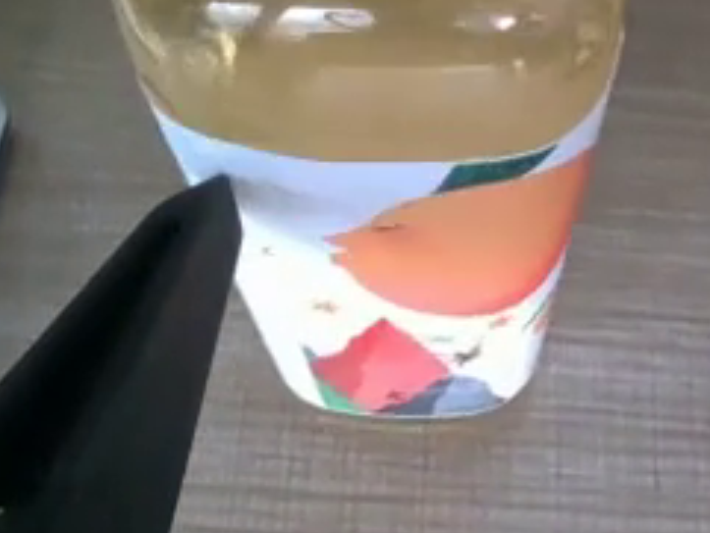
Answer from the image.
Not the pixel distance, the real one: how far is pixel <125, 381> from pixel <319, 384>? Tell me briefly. Somewhere around 119mm.
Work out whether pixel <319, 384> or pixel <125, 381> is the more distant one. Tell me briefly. The farther one is pixel <319, 384>.
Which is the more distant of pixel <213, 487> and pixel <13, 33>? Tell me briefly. My answer is pixel <13, 33>.
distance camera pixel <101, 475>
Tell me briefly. 88mm from the camera.
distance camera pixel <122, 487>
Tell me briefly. Depth: 92mm.
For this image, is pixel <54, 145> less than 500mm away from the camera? Yes
